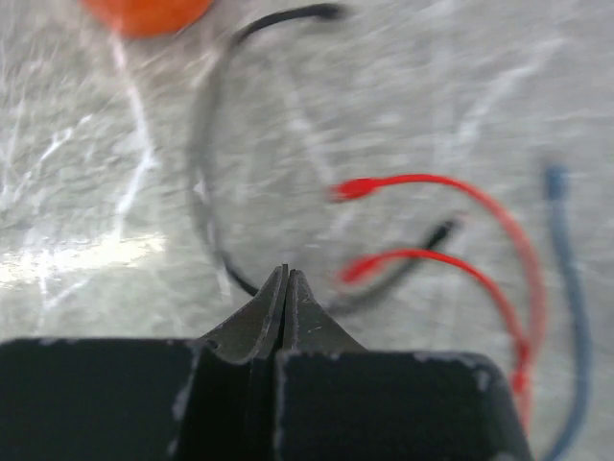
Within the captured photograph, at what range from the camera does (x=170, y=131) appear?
0.260 m

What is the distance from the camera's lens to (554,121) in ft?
1.167

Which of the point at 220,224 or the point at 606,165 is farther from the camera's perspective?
the point at 606,165

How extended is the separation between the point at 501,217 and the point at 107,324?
0.323m

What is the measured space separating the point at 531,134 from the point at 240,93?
10.56 inches

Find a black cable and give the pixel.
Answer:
(202, 165)

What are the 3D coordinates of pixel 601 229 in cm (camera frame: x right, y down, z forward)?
(28.9, -0.4, 36.4)

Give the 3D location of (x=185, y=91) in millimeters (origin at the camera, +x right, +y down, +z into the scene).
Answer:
(-85, -100, 264)

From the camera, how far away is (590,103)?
14.58 inches

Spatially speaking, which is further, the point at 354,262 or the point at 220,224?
the point at 354,262

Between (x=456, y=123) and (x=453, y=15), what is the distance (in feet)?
0.324

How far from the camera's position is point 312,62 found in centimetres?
29.2

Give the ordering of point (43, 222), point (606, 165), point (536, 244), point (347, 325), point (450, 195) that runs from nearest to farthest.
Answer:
point (43, 222), point (347, 325), point (450, 195), point (536, 244), point (606, 165)

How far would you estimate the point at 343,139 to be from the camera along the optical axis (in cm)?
29.5

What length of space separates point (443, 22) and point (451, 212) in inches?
6.65

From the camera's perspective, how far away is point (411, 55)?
0.317m

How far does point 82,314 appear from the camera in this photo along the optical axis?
0.238 metres

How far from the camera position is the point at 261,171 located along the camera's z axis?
0.276 m
